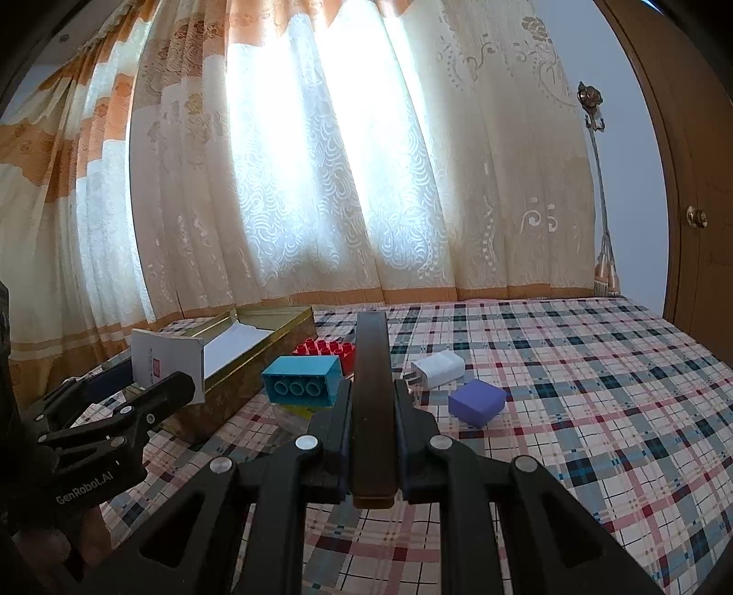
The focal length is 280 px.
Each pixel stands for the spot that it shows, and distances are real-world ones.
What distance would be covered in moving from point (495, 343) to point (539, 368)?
0.085m

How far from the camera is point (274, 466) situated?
0.066 metres

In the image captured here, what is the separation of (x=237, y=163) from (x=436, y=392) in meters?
0.579

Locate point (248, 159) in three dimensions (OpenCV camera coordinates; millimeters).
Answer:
(-257, -332, 492)

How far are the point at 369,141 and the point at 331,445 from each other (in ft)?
1.679

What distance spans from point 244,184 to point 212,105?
253 millimetres

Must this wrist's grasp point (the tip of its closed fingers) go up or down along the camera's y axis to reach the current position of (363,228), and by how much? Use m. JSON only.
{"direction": "up", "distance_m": 0.201}

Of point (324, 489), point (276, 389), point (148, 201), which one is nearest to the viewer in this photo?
point (324, 489)

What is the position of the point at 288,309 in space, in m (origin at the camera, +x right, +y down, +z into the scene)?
(-0.135, -0.009, 0.454)

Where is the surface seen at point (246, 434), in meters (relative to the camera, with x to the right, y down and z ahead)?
(-0.118, 0.114, 0.234)

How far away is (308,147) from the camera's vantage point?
0.472 meters

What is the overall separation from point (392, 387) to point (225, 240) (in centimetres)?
61.2

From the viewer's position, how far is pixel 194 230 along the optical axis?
0.591 m

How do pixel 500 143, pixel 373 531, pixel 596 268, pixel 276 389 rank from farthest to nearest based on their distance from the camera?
pixel 596 268 → pixel 500 143 → pixel 276 389 → pixel 373 531

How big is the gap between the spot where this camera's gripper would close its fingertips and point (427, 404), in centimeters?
14.4

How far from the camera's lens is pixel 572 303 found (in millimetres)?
425

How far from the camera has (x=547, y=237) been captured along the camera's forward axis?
43.7 centimetres

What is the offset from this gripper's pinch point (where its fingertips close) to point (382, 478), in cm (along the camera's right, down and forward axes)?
(0.3, 1.3, -5.5)

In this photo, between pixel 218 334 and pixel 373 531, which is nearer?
pixel 373 531

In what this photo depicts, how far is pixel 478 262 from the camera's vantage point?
0.494 m

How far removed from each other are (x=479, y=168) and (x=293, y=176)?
1.215ft

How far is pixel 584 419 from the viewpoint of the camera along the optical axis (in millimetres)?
181

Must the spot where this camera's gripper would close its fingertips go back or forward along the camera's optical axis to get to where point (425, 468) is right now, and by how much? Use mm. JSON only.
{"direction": "back", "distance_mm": 59}

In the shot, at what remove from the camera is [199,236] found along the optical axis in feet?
1.952

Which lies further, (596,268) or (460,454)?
(596,268)

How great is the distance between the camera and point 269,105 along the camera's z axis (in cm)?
44.8
